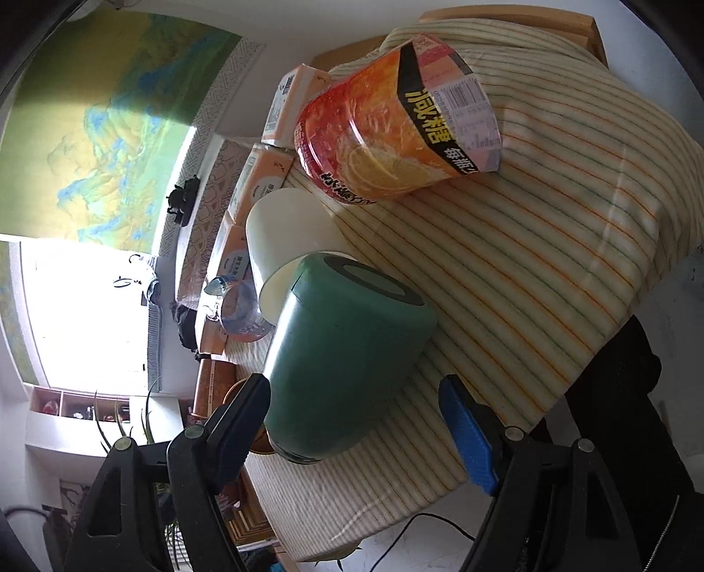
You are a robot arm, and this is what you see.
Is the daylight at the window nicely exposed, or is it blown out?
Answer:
It is blown out, with the window showing up as a bright white area.
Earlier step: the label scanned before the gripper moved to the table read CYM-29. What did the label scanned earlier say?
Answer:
The label scanned earlier read CYM-29.
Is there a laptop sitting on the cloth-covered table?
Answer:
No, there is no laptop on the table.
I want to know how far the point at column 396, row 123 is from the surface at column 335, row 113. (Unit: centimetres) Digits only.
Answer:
3.6
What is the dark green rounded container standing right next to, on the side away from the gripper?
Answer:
A white cylindrical container
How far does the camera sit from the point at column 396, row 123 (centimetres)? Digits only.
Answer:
9.3
